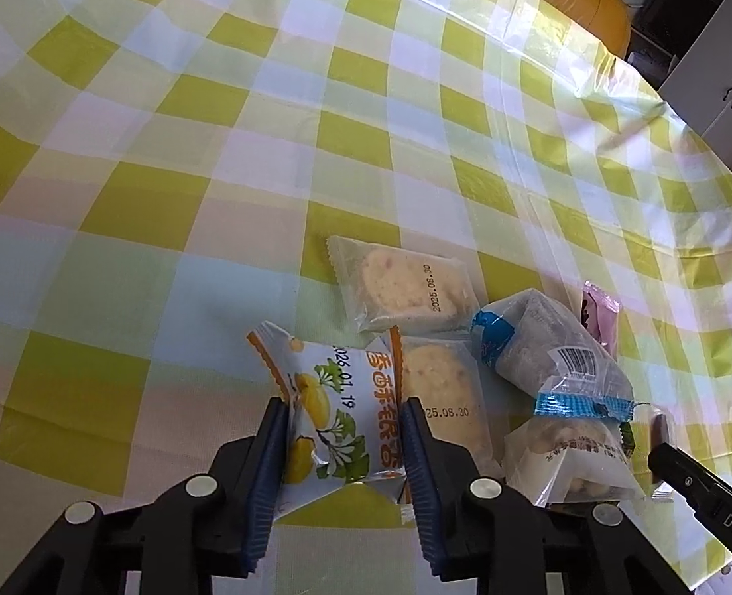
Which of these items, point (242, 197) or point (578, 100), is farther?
point (578, 100)

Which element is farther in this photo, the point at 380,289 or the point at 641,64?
the point at 641,64

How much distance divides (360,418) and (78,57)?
0.30m

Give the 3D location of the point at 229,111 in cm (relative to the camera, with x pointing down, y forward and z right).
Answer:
(-12.9, 25.1, -9.2)

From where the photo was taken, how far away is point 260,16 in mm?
316

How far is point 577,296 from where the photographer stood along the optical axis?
0.946 feet

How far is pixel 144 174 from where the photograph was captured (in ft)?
0.63

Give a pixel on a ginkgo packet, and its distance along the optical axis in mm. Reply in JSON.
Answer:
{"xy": [337, 416], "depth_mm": 109}

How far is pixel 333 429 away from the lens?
0.11m

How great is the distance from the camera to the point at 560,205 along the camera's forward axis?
0.36m

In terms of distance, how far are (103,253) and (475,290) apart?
20.3cm

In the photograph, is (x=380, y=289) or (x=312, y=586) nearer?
(x=312, y=586)

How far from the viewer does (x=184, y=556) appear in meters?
0.05

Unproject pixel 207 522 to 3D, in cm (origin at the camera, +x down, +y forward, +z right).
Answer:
(4.2, 6.4, -3.0)

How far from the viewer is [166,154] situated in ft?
0.68

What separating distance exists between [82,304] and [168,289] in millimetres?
40

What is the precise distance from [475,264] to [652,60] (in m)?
2.91

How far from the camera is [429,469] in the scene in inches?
3.22
